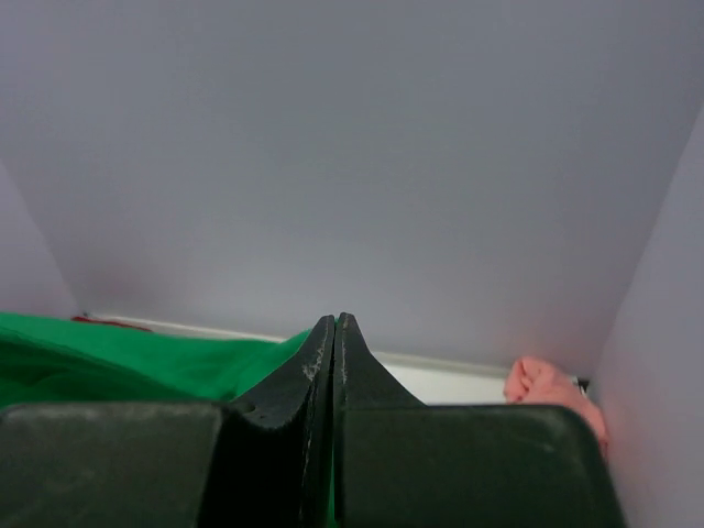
* **pixel [47, 237] depth from viewpoint:** 971 millimeters
* **measured depth of pixel [272, 308]:** 937 millimeters
* **camera-to-pixel [315, 355] distance:** 106 millimeters
* **depth order pixel [353, 22] vs pixel [491, 367] - farther:** pixel [491, 367]
* **sensor-to-pixel [343, 353] distance:** 107 millimeters
* **depth of pixel [683, 134]:** 556 millimeters
* **Euclidean distance pixel [343, 353] to pixel [353, 22]:** 574 millimeters
